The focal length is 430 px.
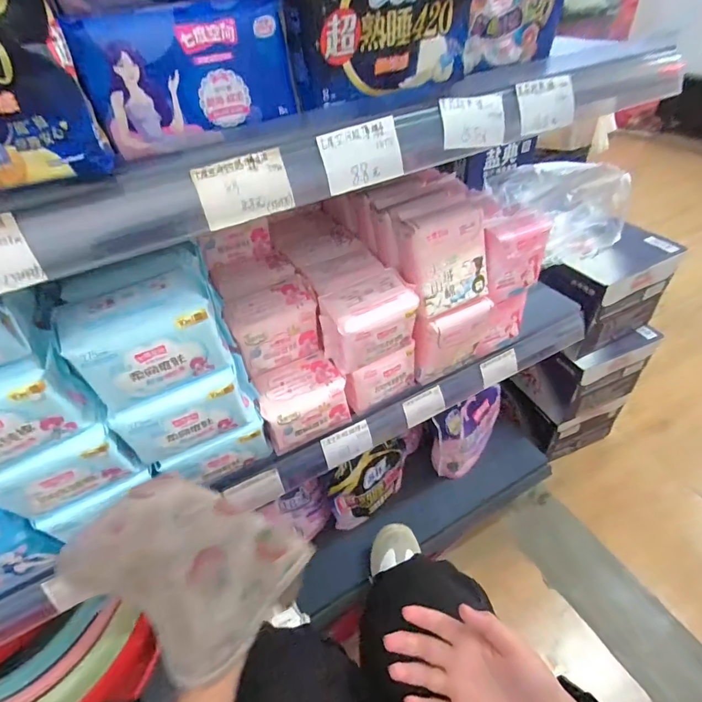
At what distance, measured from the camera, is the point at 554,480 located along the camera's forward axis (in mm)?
1268

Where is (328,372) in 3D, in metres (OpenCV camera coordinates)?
(-0.028, 0.026, 0.529)

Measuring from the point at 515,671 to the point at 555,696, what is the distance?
1.37 inches

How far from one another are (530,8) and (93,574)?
0.667 meters

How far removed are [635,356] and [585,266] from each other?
0.266m

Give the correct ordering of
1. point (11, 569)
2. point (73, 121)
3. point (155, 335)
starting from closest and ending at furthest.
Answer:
1. point (73, 121)
2. point (155, 335)
3. point (11, 569)

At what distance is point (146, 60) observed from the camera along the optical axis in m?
0.282

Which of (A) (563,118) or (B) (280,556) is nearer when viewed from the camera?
(B) (280,556)

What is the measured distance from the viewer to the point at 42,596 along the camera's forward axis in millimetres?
450

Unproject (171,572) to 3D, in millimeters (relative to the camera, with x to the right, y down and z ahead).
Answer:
(-132, 163, 315)

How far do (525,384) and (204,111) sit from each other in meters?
0.959

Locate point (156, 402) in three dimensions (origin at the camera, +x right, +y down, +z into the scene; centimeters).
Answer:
(-18.1, 4.8, 39.7)

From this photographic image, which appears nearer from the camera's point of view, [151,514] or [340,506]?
[151,514]

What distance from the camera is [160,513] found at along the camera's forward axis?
32.1cm

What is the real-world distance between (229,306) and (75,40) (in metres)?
0.278

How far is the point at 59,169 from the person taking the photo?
0.818ft

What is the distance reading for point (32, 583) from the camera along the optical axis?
1.449 feet

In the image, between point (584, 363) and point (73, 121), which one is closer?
point (73, 121)

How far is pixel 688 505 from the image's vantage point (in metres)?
1.031

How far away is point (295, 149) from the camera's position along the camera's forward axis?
0.334 meters

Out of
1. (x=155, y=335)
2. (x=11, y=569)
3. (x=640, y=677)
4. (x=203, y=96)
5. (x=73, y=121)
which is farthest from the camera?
(x=640, y=677)

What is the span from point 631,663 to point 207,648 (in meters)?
0.909

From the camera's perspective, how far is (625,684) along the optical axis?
0.799 meters
